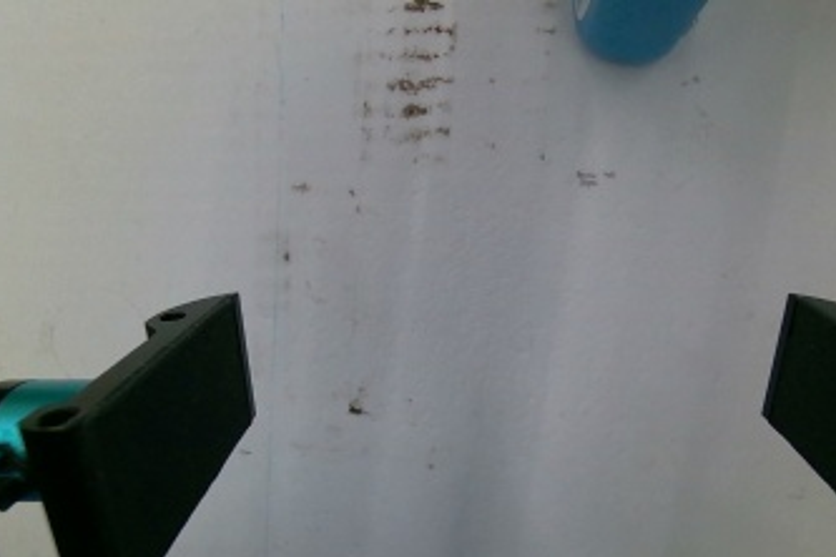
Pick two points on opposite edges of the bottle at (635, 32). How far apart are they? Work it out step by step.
Physical span ≈ 4.2 cm
Edges: (578, 32), (686, 32)
Span in pixels = 686 - 578 = 108 px
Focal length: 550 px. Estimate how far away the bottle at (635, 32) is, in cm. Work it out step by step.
Distance = focal length · physical span / span in pixels = 550 · 4.2 / 108 = 21.4 cm
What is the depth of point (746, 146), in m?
0.228
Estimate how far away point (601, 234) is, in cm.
23.5
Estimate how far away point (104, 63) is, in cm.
24.8
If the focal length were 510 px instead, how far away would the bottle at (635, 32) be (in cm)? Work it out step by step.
Distance = focal length · physical span / span in pixels = 510 · 4.2 / 108 = 19.8 cm
